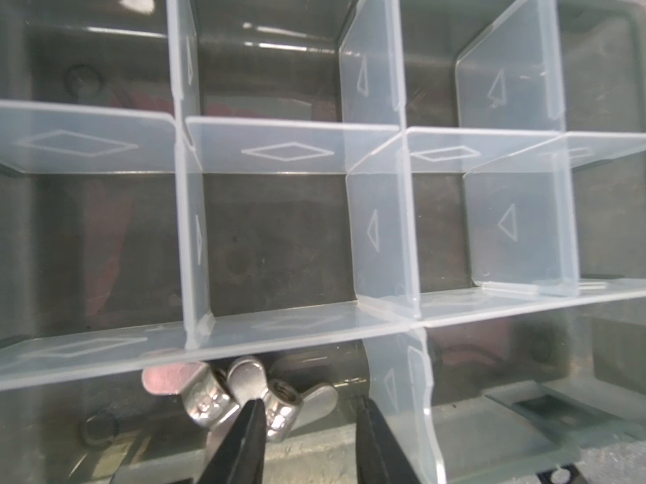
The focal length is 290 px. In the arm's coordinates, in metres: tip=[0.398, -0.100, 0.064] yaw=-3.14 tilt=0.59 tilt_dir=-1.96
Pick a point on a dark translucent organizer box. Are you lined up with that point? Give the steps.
Dark translucent organizer box: at (637, 225)
Going straight down, the gripper lands at: (279, 371)
Offset right in the image: about 0.180 m
Offset up in the image: about 0.068 m
Image right, in the arm's axes = (cos(yaw), sin(yaw)) = (cos(-3.14), sin(-3.14)) = (-1.000, -0.002)
Image up, in the arm's axes = (-sin(yaw), cos(yaw)) = (0.002, -1.000)
Move = offset right * image right + offset up * image up = 0.180 * (-1.000, -0.002) + 0.068 * (0.002, -1.000) = (-0.180, -0.068) m
Goal = tip + move = (0.398, -0.100) + (-0.180, -0.068) = (0.218, -0.168) m
Distance to move = sqrt((-0.180)^2 + (-0.068)^2) = 0.192 m
Lined up (within 0.02 m)? 0.192 >= 0.02, so no
